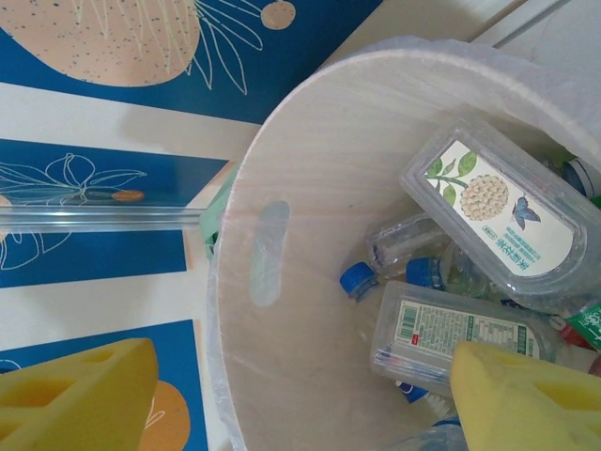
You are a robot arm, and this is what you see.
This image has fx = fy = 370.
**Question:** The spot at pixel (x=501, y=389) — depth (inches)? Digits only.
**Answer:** 3

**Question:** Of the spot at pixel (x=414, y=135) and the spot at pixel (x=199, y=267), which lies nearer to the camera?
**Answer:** spot at pixel (x=414, y=135)

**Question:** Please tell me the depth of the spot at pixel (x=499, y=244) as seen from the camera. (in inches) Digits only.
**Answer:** 7

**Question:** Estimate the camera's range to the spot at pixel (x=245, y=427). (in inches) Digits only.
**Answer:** 10

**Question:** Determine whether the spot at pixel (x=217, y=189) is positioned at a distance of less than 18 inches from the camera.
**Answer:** no

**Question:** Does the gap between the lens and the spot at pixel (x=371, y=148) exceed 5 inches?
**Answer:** yes

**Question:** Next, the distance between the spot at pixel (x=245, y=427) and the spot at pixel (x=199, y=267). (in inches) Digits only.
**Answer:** 25

